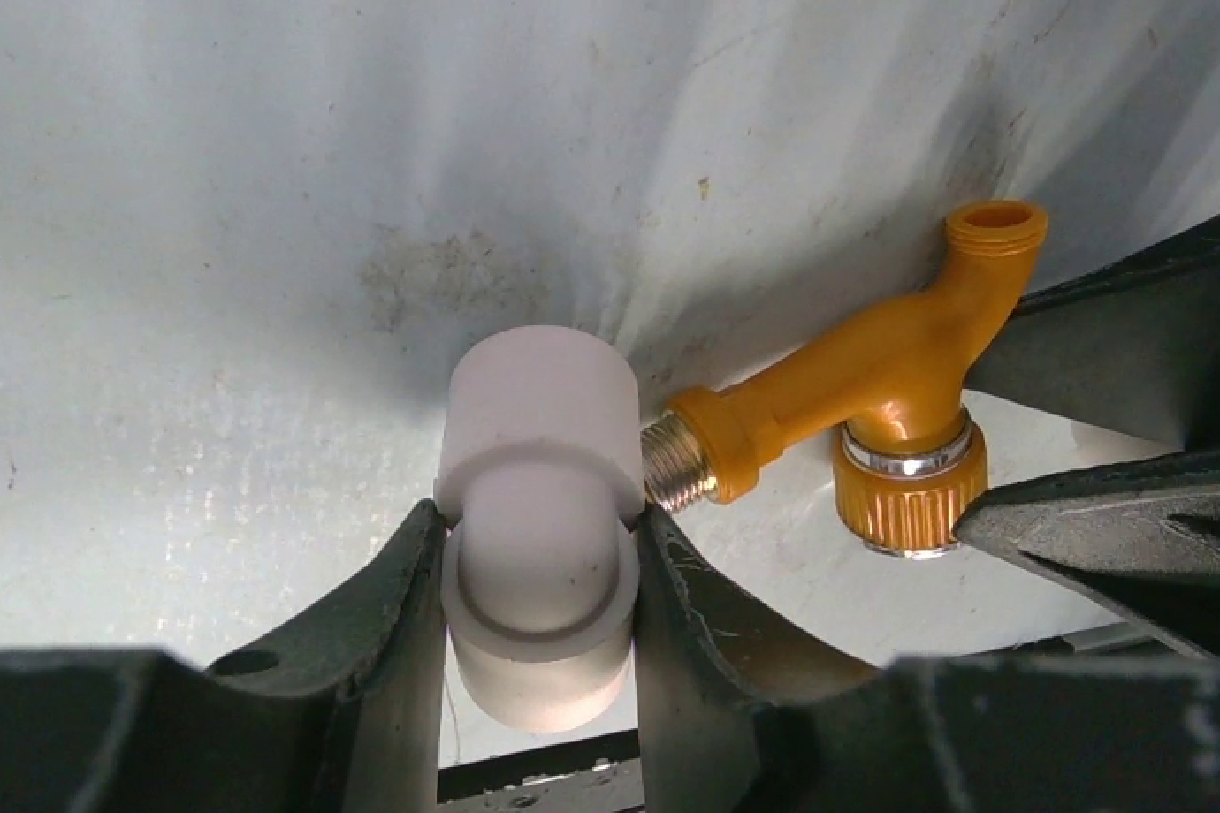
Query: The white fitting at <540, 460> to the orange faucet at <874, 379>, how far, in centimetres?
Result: It's about 9.1 cm.
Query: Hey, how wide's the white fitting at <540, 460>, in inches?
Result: 1.1 in, roughly.
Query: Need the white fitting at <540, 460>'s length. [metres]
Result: I'd say 0.071 m.
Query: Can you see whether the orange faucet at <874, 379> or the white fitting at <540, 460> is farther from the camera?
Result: The orange faucet is further away.
